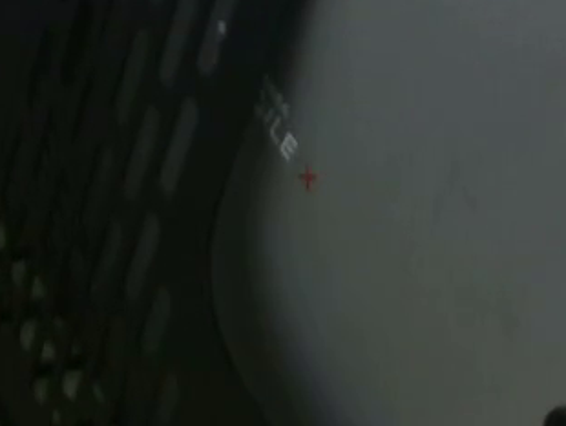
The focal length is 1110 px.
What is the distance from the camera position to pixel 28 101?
1.076 feet

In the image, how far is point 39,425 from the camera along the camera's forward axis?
33.6 centimetres

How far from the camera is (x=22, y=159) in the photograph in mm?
332

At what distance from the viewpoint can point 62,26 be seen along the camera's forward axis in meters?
0.316

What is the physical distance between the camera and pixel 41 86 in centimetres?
32.4
